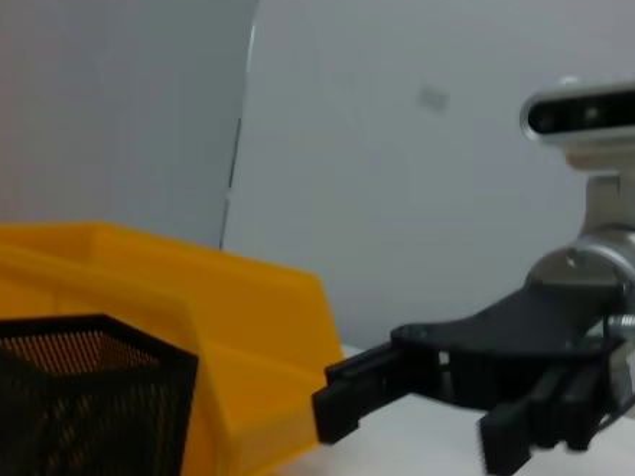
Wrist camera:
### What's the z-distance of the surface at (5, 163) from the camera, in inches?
Its depth is about 24.2 inches.

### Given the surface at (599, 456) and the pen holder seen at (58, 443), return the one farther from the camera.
That would be the surface at (599, 456).

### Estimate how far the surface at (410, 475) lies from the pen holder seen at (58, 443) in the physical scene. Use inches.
Straight line: 11.9 inches.

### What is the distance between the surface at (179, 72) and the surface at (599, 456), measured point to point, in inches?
Straight line: 19.0 inches.

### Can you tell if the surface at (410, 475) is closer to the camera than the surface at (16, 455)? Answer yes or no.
no

